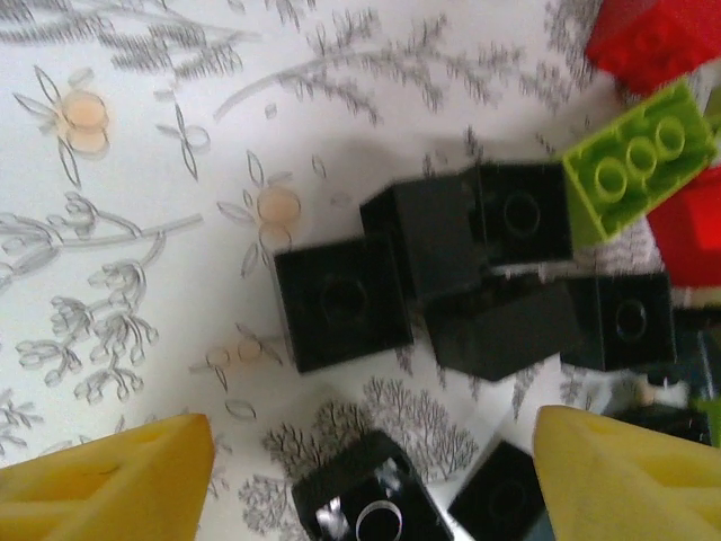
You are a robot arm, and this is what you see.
- How far back from the lens is the black bricks near [345, 302]? Roughly is fine. Tell me briefly.
- Looks like 12 centimetres.
- Report the depth value at the spot at pixel [385, 444]. Roughly is fine. Tell me briefly.
- 12 centimetres.
- Determine the distance from the spot at pixel [406, 159] to the spot at pixel [385, 444]. Roughly is fine. Tell me briefly.
- Straight line: 9 centimetres.
